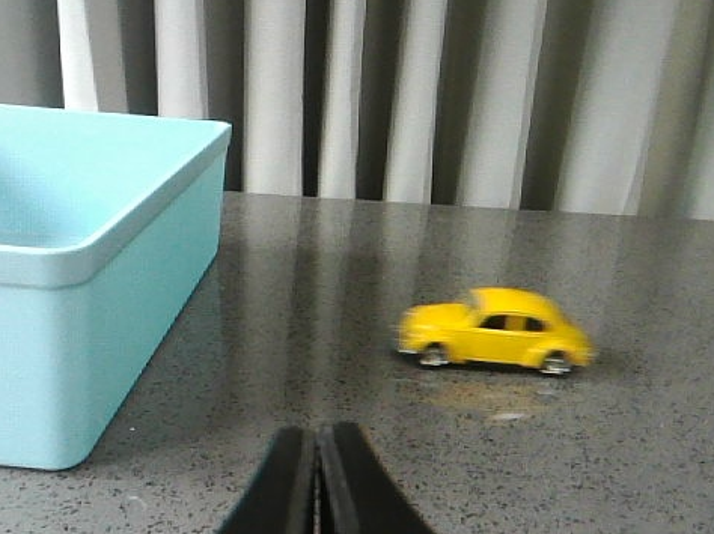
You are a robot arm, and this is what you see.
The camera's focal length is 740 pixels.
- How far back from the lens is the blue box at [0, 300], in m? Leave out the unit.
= 0.280
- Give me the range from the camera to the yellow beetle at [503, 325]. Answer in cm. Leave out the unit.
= 42.5
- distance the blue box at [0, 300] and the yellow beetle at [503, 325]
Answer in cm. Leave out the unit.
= 26.7
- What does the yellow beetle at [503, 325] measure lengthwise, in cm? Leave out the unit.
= 10.6
